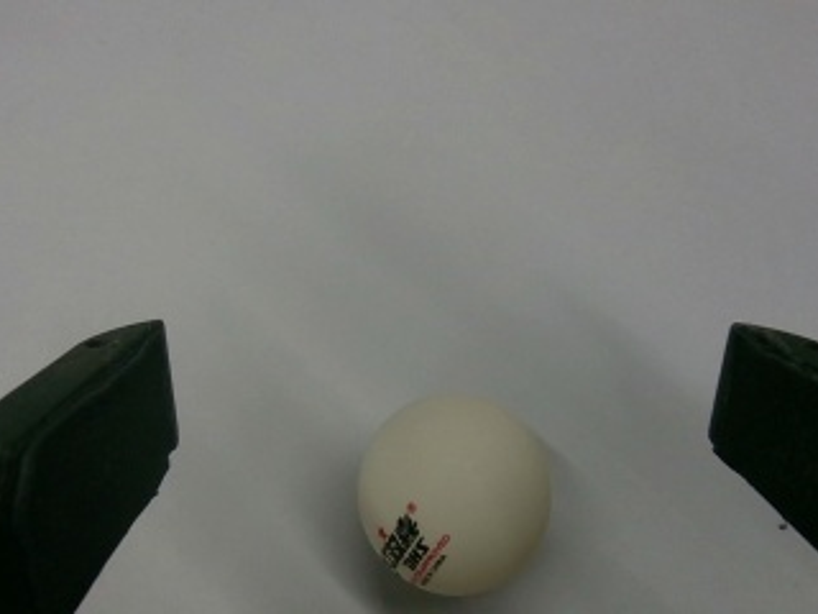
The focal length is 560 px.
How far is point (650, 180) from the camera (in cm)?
17.7
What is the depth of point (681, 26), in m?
0.209
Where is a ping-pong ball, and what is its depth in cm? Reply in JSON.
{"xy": [453, 492], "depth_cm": 9.8}
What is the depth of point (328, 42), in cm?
19.8
